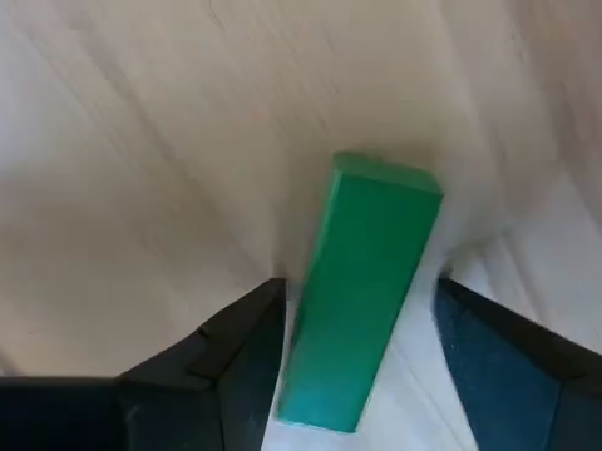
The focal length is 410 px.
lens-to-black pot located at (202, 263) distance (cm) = no black pot visible
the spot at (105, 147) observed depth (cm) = 10.0
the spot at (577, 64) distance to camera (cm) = 8.0
